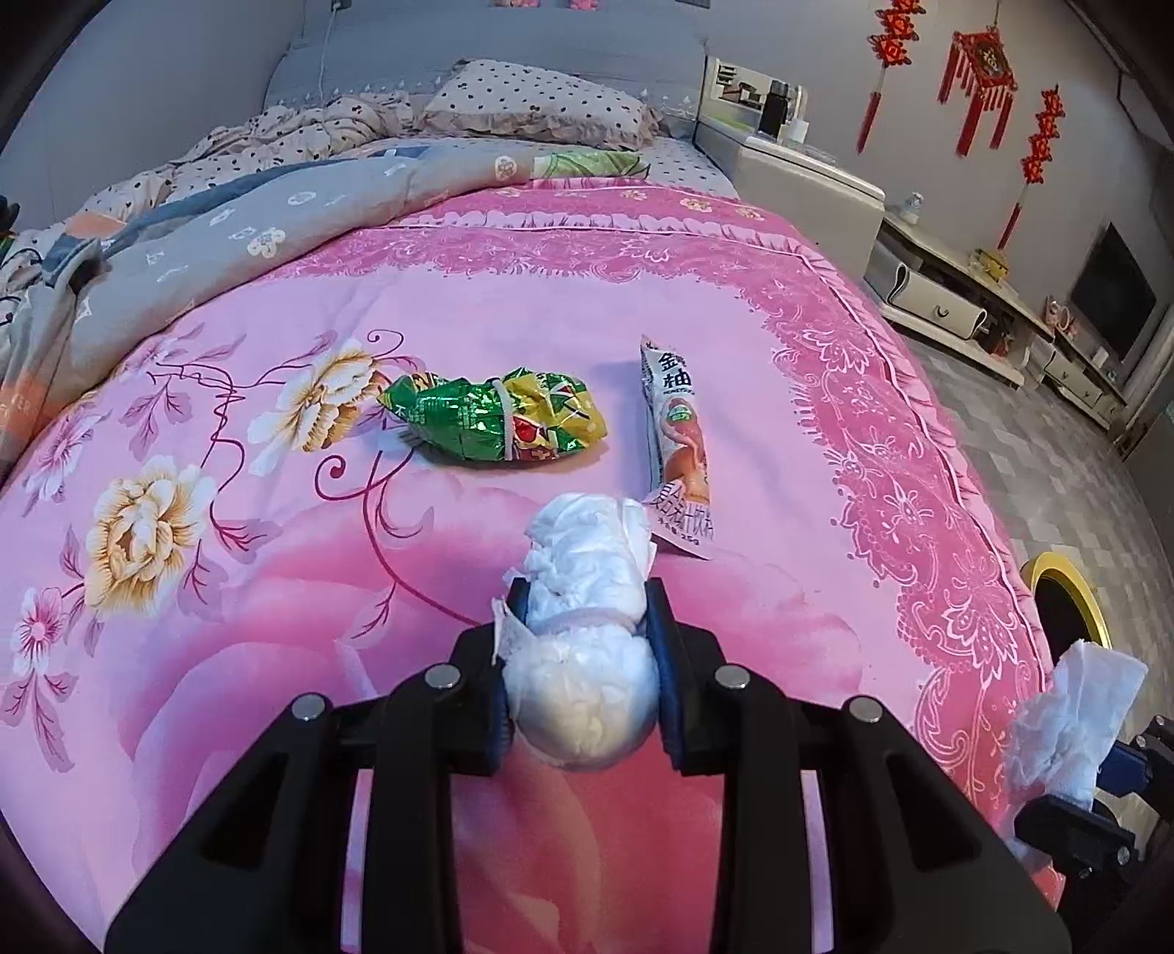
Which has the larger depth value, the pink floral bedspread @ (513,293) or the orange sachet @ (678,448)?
pink floral bedspread
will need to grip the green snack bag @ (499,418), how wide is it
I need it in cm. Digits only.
4.0
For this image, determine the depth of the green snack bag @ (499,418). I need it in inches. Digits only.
7.8
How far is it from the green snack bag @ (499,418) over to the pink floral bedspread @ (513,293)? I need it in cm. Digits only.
17.8
